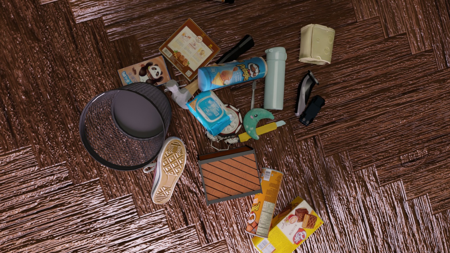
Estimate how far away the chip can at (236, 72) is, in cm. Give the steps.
Edge pixels: (197, 80), (267, 66)
Actual size across the view ≈ 22.1 cm
Size in the image = √((267 − 197)² + (80 − 66)²) = 71 px
Focal length ≈ 320 px
Depth = focal length × actual size ÷ size in the image = 320 × 22.1 ÷ 71 = 99.6 cm
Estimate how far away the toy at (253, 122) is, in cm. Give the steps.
Edge pixels: (266, 109), (248, 134)
Actual size across the view ≈ 10.2 cm
Size in the image = √((266 − 248)² + (134 − 109)²) = 31 px
Depth = focal length × actual size ÷ size in the image = 320 × 10.2 ÷ 31 = 105.3 cm
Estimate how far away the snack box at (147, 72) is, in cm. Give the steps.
Edge pixels: (122, 82), (167, 68)
Actual size across the view ≈ 15.3 cm
Size in the image = √((167 − 122)² + (82 − 68)²) = 47 px
Depth = focal length × actual size ÷ size in the image = 320 × 15.3 ÷ 47 = 104.2 cm
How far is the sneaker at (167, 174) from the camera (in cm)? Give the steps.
Edge pixels: (179, 138), (151, 199)
Actual size across the view ≈ 21.5 cm
Size in the image = √((179 − 151)² + (199 − 138)²) = 67 px
Depth = focal length × actual size ÷ size in the image = 320 × 21.5 ÷ 67 = 102.7 cm
